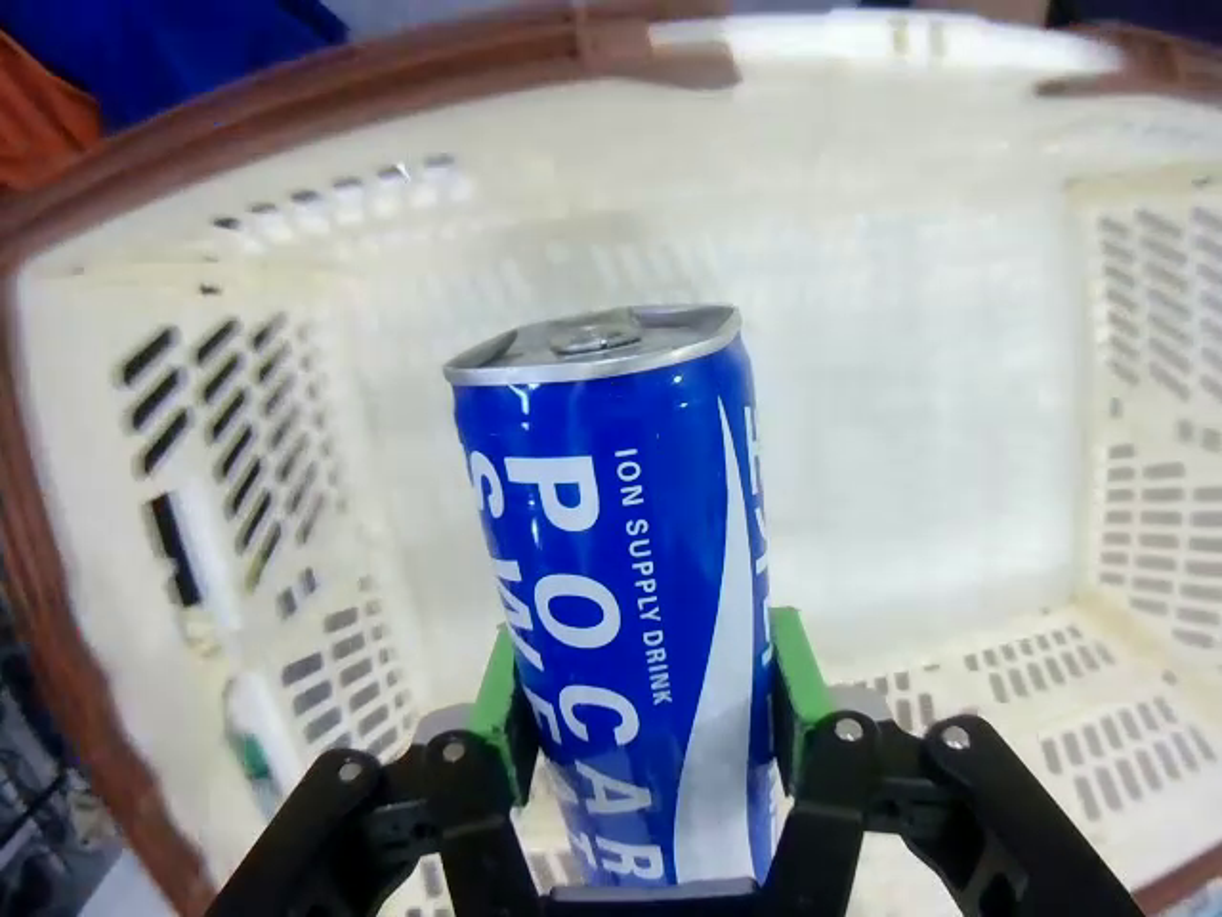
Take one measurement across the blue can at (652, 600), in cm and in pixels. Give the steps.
Actual size: about 4.5 cm
Endpoints: (508, 626), (766, 580)
Size in the image = sqrt((766 - 508)^2 + (626 - 580)^2) = 262 px
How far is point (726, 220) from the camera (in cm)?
28.5
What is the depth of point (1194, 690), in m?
0.23
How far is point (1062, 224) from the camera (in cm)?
28.3
